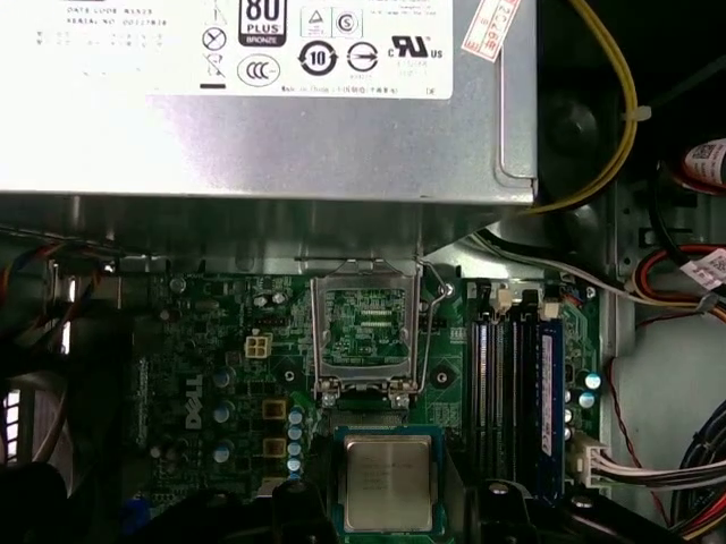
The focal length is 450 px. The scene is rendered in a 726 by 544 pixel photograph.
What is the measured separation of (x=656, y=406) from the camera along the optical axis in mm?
238

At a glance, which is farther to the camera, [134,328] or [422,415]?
[422,415]

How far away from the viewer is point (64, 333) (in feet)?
0.567

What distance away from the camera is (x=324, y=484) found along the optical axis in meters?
0.125

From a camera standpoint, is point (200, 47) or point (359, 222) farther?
point (359, 222)

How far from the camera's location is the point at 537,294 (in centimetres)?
20.6

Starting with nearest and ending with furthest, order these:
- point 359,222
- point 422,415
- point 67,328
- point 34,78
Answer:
1. point 34,78
2. point 359,222
3. point 67,328
4. point 422,415

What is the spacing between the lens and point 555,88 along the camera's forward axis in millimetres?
241

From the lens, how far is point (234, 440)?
218 mm

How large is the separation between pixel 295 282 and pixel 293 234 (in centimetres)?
9.4

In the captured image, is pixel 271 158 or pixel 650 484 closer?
pixel 271 158

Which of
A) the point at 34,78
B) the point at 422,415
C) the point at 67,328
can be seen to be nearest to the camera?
the point at 34,78

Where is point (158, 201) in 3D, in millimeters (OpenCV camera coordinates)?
(-40, -15, 87)

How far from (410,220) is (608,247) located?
18.0 cm

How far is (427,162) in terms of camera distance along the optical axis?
0.083 m

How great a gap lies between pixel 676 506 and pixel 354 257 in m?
0.172

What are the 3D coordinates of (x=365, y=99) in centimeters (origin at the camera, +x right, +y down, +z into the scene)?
(0.0, -3.3, 8.3)

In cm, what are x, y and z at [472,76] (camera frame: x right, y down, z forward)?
(2.0, -3.8, 8.3)

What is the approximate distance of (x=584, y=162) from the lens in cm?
24.1

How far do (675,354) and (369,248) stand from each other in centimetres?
18.7

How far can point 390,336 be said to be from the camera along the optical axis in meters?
0.222

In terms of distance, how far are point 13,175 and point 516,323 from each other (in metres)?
0.198

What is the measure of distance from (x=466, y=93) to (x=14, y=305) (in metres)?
0.152
